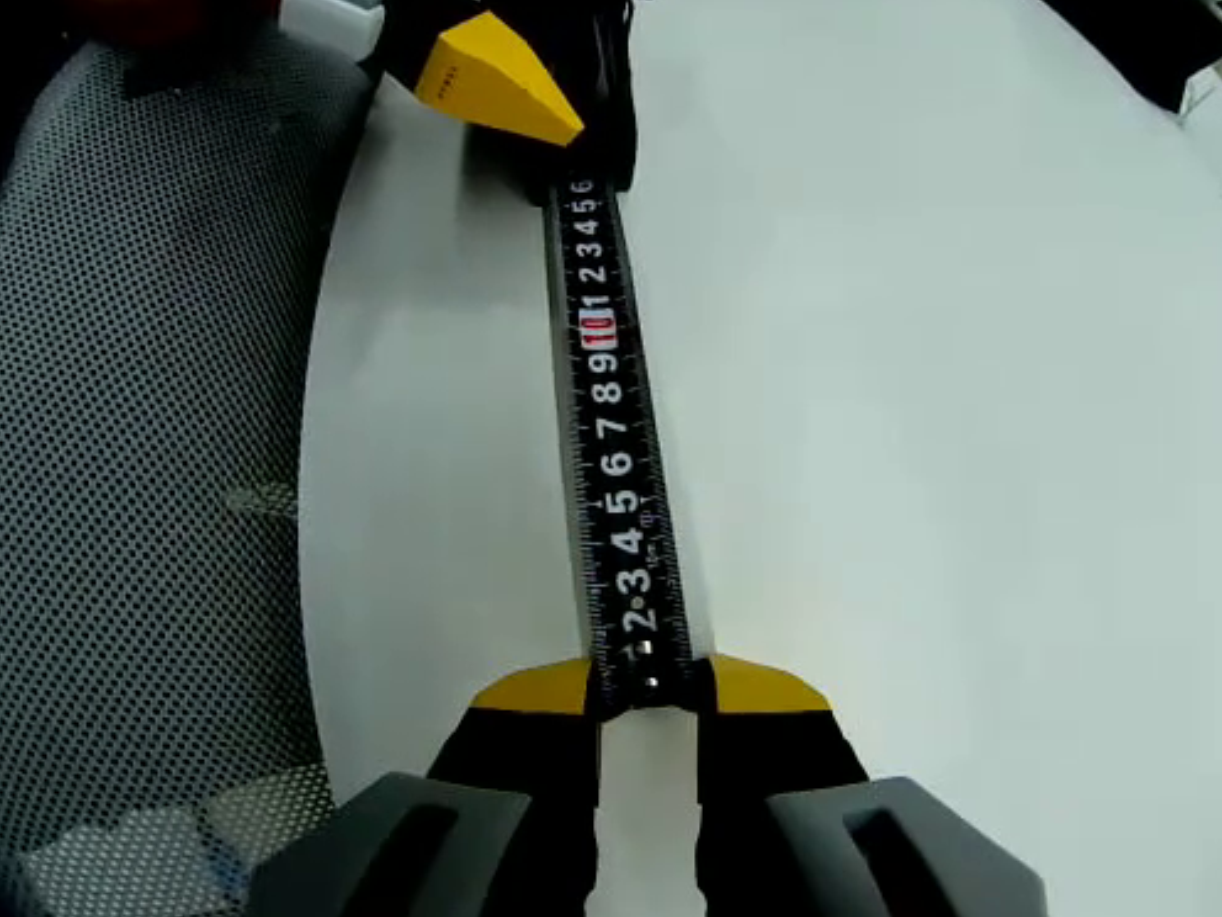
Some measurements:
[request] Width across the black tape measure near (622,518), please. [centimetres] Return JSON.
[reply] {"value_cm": 2.3}
